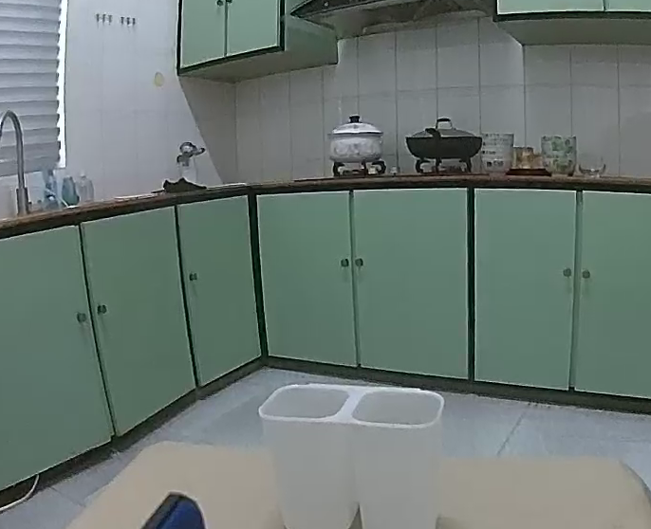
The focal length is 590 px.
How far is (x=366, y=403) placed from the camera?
1.610ft

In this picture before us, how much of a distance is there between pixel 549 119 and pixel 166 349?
170.0 centimetres

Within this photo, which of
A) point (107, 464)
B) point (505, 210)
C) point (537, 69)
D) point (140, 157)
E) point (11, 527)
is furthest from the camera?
point (140, 157)

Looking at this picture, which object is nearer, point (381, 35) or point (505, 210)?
point (505, 210)

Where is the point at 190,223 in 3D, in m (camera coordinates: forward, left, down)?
(2.087, 0.494, -0.155)

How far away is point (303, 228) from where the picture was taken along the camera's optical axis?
2.27 metres

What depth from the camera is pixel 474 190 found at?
1.88 meters

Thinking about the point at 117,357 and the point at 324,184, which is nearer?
the point at 117,357

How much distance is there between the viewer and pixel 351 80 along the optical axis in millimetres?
2637

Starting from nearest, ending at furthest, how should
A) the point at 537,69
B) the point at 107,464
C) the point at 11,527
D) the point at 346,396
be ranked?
the point at 346,396 < the point at 11,527 < the point at 107,464 < the point at 537,69

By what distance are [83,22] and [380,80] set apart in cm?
134.8

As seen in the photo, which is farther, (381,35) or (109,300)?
(381,35)

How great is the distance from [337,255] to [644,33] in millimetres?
1415

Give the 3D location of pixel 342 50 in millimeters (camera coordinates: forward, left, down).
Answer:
(2638, -44, -1010)

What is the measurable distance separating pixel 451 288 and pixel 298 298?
65.0 centimetres

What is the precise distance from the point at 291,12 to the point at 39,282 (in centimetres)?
143.9

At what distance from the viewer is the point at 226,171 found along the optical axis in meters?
2.97

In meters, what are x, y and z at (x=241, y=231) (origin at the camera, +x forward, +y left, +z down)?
(2.336, 0.339, -0.134)

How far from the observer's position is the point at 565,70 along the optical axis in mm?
2120

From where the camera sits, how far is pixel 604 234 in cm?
166.5

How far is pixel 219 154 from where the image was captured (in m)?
2.92

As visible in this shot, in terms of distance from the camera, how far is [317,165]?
9.182 feet

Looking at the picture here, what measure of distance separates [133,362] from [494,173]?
1.35m
